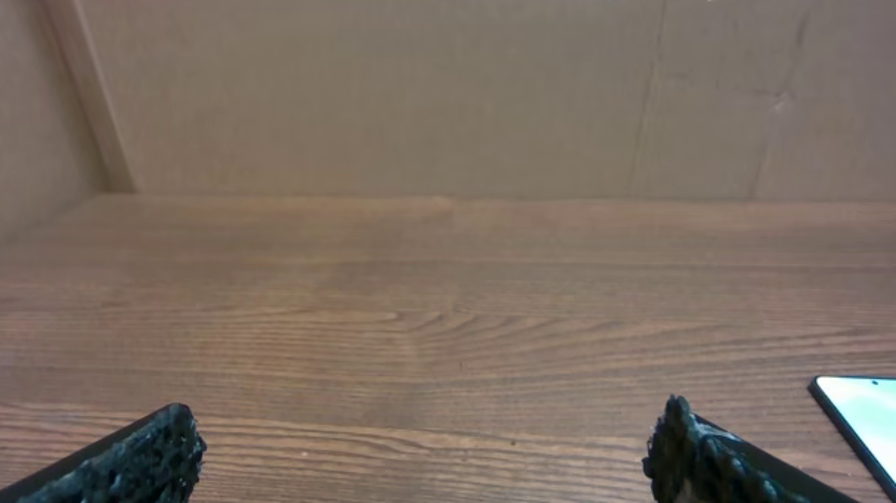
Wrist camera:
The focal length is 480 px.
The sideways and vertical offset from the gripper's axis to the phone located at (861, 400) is 27cm right and 14cm down.
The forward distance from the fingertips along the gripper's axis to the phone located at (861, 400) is 16cm.
